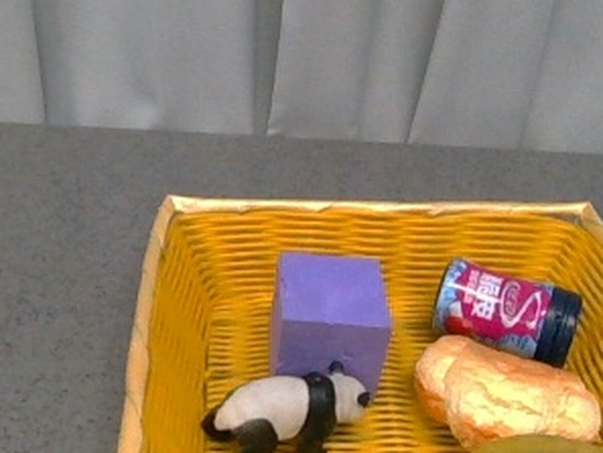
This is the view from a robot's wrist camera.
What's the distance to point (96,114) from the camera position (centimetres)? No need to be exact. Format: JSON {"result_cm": 71}
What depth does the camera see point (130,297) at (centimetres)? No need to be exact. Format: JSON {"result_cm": 53}
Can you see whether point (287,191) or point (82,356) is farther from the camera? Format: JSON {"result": "point (287,191)"}
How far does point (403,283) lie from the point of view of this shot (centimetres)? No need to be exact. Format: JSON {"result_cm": 54}
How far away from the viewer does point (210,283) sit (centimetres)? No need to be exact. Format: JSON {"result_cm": 53}
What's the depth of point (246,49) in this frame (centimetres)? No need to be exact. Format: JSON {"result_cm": 67}
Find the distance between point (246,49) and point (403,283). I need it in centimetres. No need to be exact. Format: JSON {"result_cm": 25}
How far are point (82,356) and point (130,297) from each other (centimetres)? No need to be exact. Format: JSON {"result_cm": 6}
